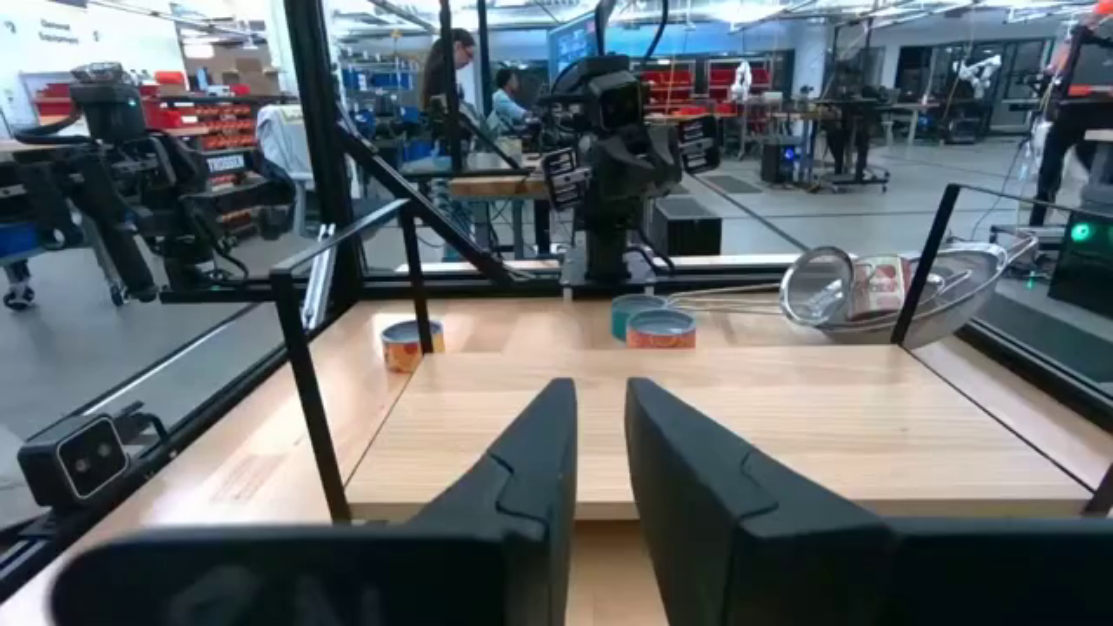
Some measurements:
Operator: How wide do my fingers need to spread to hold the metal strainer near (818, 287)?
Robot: 7.3cm
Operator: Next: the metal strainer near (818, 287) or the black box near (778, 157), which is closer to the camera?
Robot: The metal strainer
